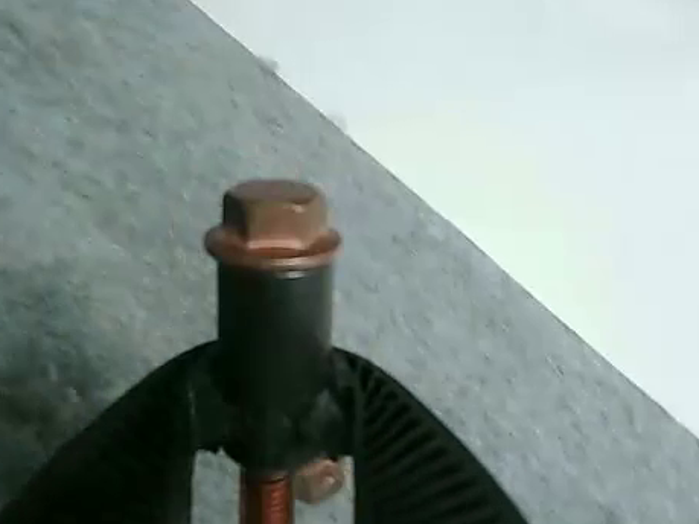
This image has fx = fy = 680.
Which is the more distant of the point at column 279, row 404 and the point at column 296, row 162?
It would be the point at column 296, row 162.
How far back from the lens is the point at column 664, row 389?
Estimated at 440 millimeters.
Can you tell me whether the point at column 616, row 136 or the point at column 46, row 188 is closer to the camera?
Closer: the point at column 46, row 188
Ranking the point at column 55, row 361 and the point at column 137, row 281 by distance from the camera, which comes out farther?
It's the point at column 137, row 281.
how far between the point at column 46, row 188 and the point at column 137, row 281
Best guess: 50 millimeters.
